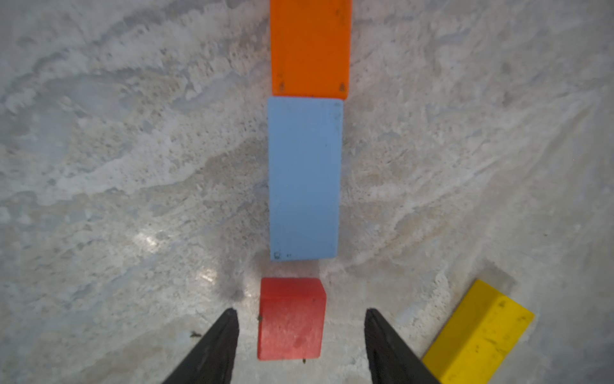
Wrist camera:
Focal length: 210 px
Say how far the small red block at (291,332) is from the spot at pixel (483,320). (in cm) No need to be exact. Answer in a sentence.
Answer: It's about 10 cm.
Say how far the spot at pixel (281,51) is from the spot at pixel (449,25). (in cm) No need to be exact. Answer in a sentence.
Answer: It's about 8 cm.
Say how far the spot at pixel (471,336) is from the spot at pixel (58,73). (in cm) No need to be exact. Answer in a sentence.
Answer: It's about 21 cm.
